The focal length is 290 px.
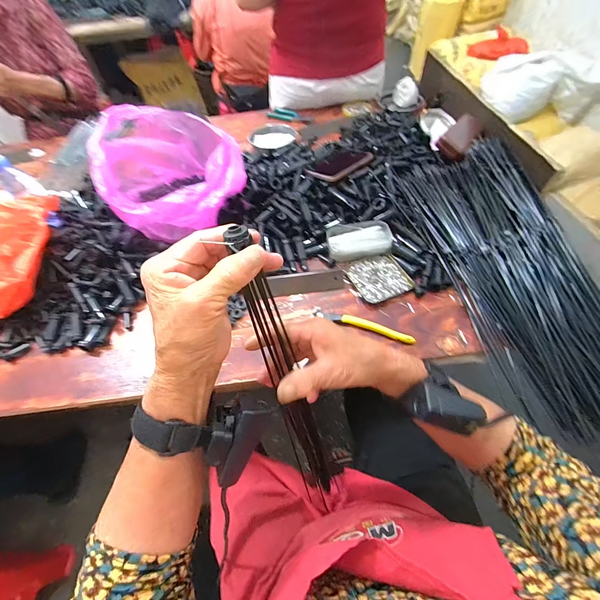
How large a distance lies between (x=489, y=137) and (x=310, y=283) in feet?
1.589

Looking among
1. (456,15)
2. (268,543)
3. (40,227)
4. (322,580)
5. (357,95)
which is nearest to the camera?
(322,580)

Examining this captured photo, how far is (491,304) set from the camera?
18.52 inches

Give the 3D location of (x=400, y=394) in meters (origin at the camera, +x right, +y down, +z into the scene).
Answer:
(0.105, 0.099, 0.300)

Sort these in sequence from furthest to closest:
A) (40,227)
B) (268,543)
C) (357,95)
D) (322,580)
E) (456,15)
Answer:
(456,15) → (357,95) → (40,227) → (268,543) → (322,580)

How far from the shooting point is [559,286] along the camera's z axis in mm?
447

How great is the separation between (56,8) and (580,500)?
2.839 metres

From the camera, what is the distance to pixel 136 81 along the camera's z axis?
193.9cm

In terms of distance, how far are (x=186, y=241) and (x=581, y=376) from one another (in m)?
0.519

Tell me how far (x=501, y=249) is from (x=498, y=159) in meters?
0.205

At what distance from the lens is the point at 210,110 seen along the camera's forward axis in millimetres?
2098

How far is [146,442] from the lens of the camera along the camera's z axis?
0.213 meters

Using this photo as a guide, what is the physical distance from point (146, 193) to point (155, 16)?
5.355 ft

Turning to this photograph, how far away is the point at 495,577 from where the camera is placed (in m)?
0.204

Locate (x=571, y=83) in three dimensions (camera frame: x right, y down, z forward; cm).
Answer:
(126.1, -100.5, 134.4)

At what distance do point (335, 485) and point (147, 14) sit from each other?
229.3 cm

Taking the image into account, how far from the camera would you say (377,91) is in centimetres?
87.6

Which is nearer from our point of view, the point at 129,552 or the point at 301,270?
the point at 129,552

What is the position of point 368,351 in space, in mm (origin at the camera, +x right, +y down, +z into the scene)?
(66, 50, 277)

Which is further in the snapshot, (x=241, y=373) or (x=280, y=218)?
(x=280, y=218)

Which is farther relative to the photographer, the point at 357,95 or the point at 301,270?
the point at 357,95

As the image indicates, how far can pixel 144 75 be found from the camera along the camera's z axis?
1.905 m

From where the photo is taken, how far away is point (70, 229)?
1.903 ft
